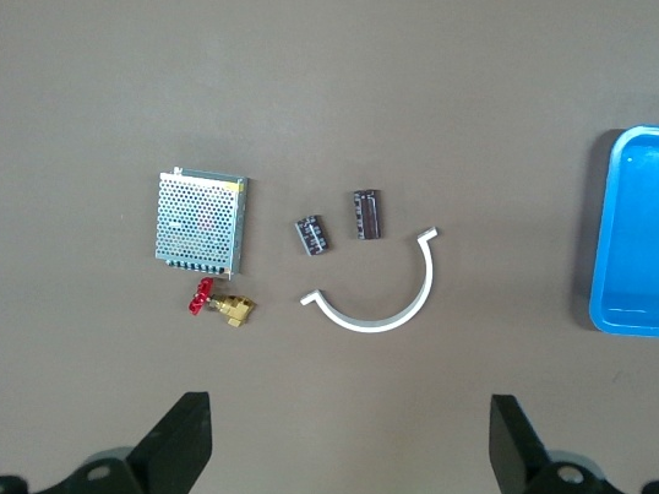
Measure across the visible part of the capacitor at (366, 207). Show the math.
Physical size ≈ 6.4 cm
Endpoints: (365, 190), (369, 240)
Size in the image = √((369 - 365)² + (240 - 190)²) = 50 px
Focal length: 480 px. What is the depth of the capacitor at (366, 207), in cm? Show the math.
Depth = focal length · physical size / size in the image = 480 · 6.4 / 50 = 61.4 cm
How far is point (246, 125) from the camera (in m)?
0.606
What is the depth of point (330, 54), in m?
0.589
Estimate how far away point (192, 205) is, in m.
0.588
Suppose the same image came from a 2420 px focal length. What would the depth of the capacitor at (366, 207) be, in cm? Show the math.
Depth = focal length · physical size / size in the image = 2420 · 6.4 / 50 = 309.8 cm
